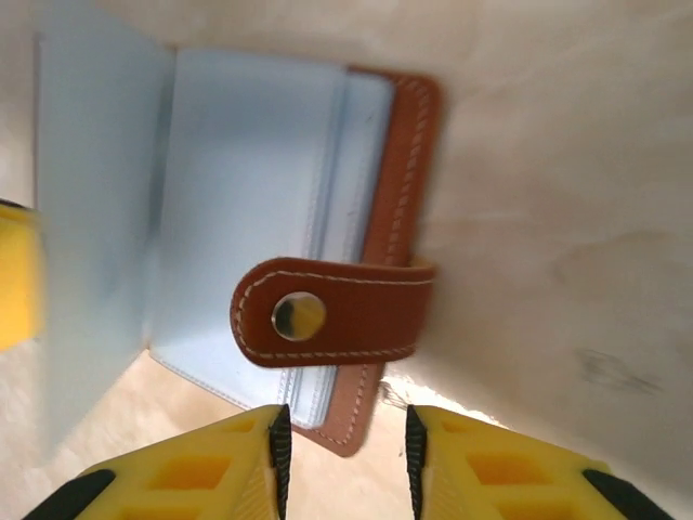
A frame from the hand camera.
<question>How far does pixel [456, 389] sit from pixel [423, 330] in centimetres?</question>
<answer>1.7 centimeters</answer>
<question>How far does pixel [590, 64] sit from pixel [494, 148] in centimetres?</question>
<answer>2.4 centimeters</answer>
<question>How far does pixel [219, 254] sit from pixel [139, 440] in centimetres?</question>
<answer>10.0 centimeters</answer>
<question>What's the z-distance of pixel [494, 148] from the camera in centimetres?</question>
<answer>9.5 centimeters</answer>
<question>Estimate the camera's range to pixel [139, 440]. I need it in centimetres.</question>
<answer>17.3 centimeters</answer>
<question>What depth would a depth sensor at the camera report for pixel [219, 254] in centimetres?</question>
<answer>12.7 centimeters</answer>
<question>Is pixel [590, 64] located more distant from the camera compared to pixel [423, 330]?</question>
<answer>no</answer>
